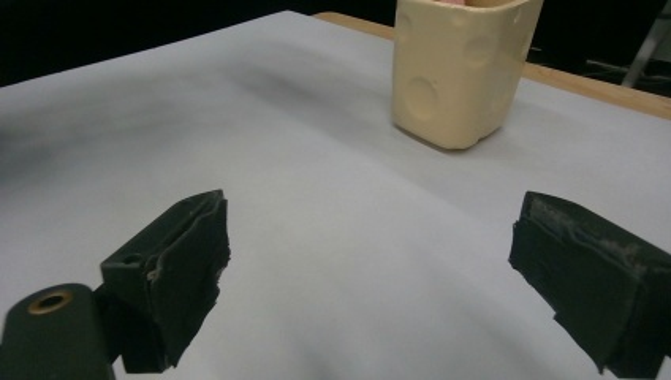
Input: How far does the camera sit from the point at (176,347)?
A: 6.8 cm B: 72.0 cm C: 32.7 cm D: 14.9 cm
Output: A
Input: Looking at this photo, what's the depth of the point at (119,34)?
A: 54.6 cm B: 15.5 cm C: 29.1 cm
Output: A
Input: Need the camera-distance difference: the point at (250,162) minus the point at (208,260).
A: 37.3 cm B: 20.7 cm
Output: B
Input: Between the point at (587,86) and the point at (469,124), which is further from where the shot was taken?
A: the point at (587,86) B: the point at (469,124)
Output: A
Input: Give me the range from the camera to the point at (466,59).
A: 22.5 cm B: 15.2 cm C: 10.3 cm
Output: A
